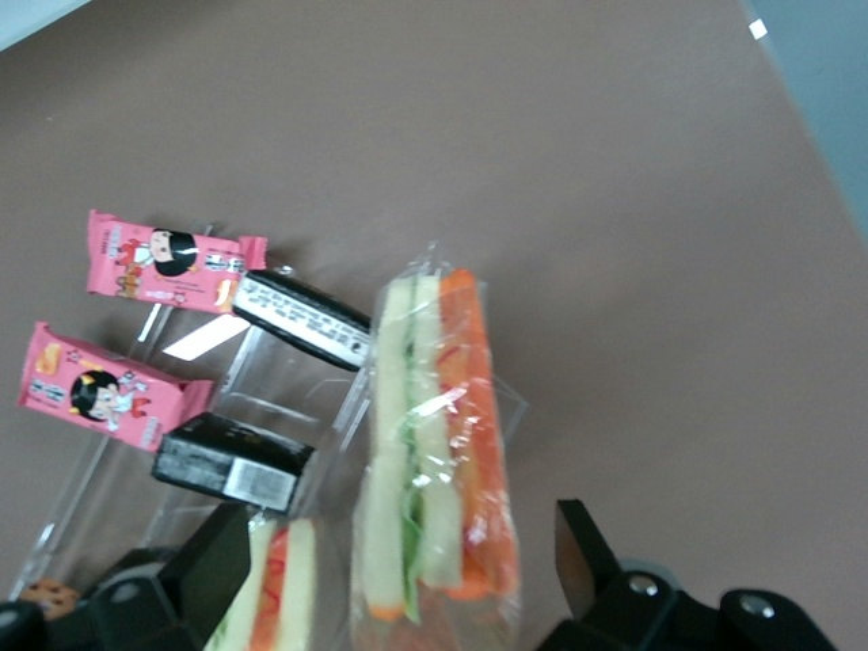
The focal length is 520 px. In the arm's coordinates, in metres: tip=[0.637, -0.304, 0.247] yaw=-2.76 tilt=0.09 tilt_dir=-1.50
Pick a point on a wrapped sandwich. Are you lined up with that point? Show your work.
Wrapped sandwich: pixel (441, 460)
Where the gripper would land: (412, 460)
Error right in the image ≈ 0.011 m
Error up in the image ≈ 0.001 m
Image right, in the arm's axes = (cos(yaw), sin(yaw)) = (cos(-2.76), sin(-2.76)) = (-0.928, -0.372)
Image up, in the arm's axes = (-sin(yaw), cos(yaw)) = (0.372, -0.928)
Move = error right × image right + error up × image up = 0.011 × (-0.928, -0.372) + 0.001 × (0.372, -0.928) = (-0.010, -0.005) m
New position = tip + move = (0.637, -0.304) + (-0.010, -0.005) = (0.627, -0.309) m
Distance to move = √((-0.010)² + (-0.005)²) = 0.011 m
Lined up (within 0.02 m)? 0.011 < 0.02, so yes
